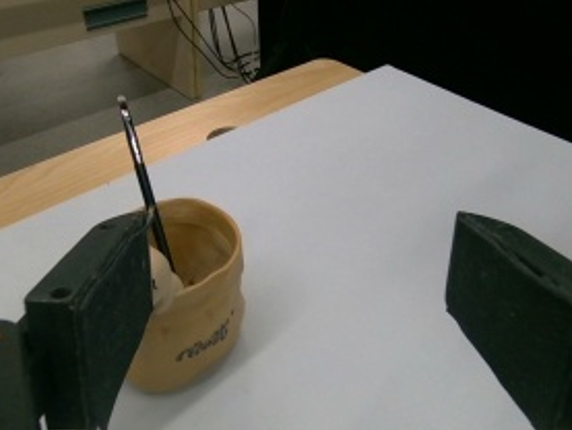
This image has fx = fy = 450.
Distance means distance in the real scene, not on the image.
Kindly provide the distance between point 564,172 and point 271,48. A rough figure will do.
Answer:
125 centimeters.
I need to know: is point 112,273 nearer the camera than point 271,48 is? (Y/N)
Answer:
Y.
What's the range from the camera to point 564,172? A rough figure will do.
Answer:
44 centimeters.
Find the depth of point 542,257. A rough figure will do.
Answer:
8 centimeters.
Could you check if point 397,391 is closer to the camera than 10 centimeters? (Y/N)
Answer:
N.
